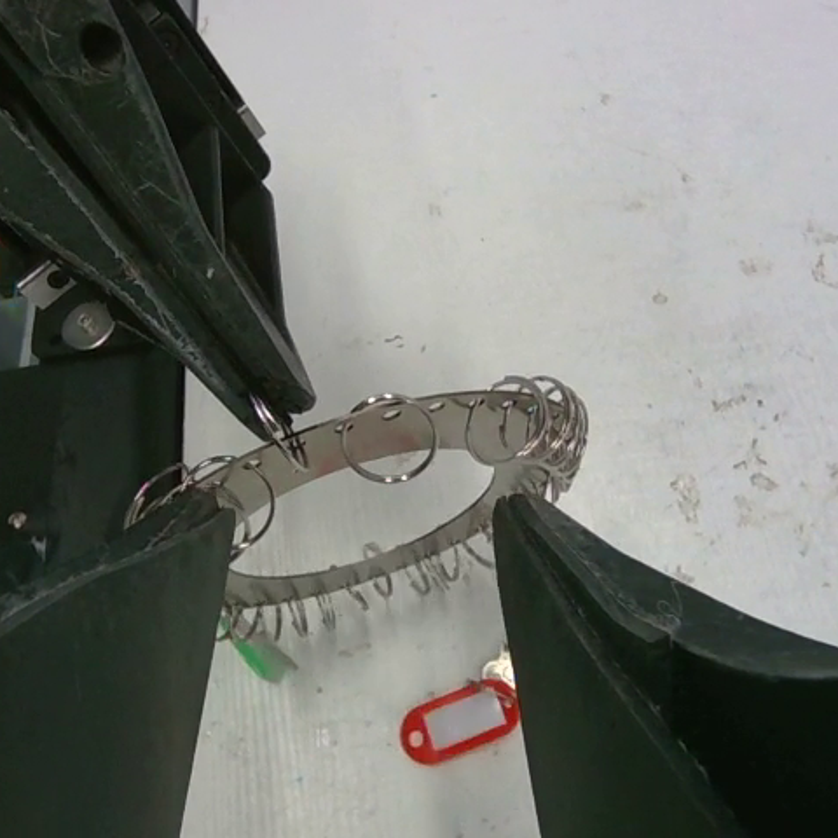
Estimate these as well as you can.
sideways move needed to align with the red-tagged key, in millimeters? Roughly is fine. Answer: right by 39
